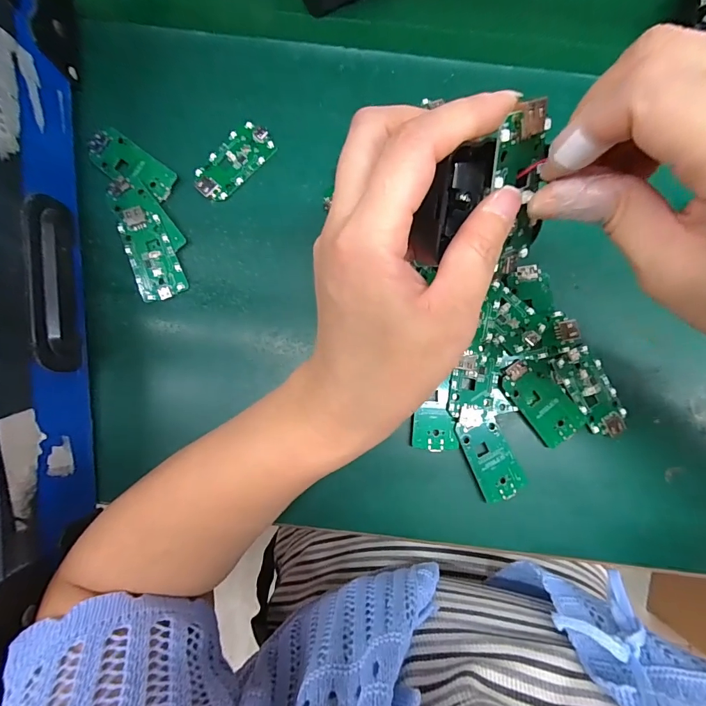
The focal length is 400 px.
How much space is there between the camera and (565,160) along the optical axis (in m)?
0.134

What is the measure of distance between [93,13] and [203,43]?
0.091 m

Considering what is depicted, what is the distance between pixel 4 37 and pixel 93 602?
303 mm

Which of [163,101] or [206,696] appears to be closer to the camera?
[206,696]

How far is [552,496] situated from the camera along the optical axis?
271 mm

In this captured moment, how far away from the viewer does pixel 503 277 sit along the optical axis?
277 mm

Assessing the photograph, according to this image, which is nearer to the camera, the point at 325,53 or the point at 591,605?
the point at 591,605

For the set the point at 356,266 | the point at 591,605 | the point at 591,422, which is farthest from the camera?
the point at 591,422

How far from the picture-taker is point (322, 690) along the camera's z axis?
0.170 meters

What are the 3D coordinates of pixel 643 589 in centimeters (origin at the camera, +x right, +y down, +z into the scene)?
(73.1, 59.7, 99.6)

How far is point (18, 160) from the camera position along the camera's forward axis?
0.222 m

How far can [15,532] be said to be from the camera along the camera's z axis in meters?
0.199

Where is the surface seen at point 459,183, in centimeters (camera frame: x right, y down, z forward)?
(4.3, -6.9, 16.1)

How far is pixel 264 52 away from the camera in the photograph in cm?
29.1

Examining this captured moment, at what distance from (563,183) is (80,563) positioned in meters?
0.283

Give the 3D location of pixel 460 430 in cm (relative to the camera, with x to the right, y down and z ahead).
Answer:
(7.3, 5.2, 26.9)

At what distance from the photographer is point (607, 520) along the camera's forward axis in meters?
0.270

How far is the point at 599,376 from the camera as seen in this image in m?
0.275

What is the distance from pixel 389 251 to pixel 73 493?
0.250 meters

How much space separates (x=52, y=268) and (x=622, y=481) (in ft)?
1.290

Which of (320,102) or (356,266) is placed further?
(320,102)

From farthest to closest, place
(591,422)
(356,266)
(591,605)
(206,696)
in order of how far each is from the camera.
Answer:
(591,422)
(591,605)
(206,696)
(356,266)
